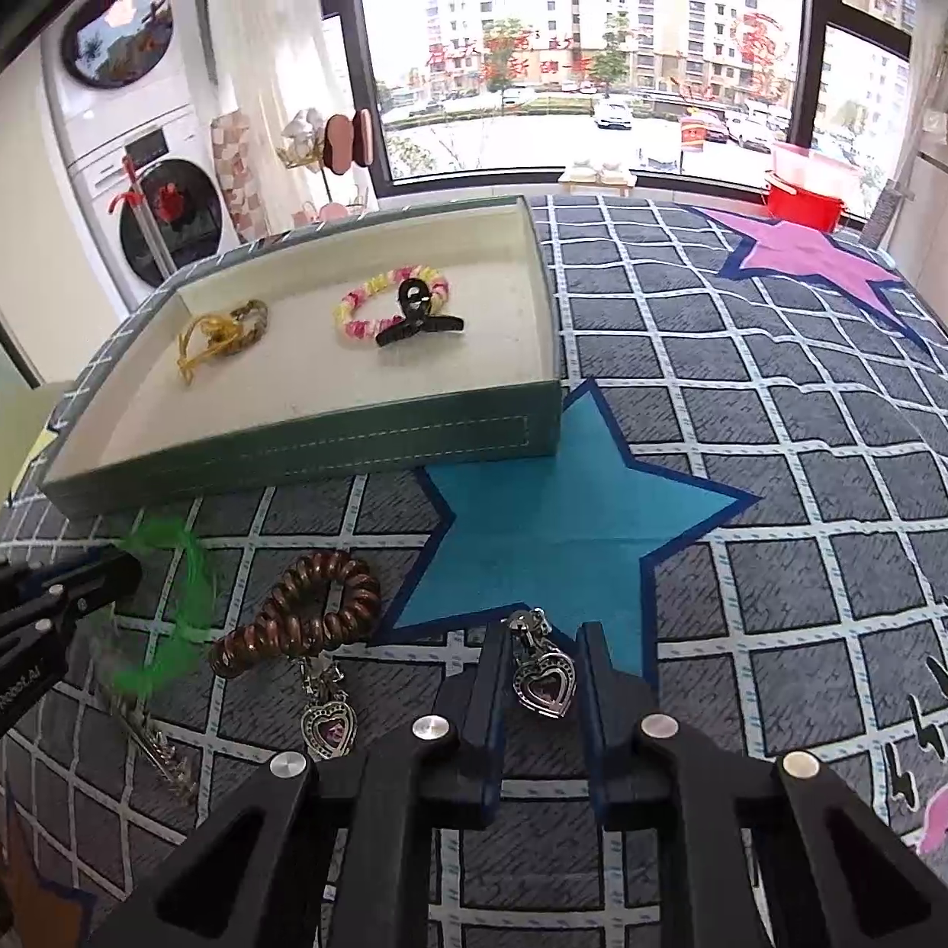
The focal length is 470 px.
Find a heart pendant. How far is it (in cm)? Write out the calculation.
Pixel: (546, 687)
Endpoints: (538, 607), (547, 718)
Span in the image = √((547 − 538)² + (718 − 607)²) = 111 px
Physical span ≈ 3.1 cm
Depth = focal length × physical span / span in the image = 470 × 3.1 / 111 = 13.1 cm
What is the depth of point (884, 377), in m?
0.20
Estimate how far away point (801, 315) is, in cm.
23.1
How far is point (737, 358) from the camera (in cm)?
20.4
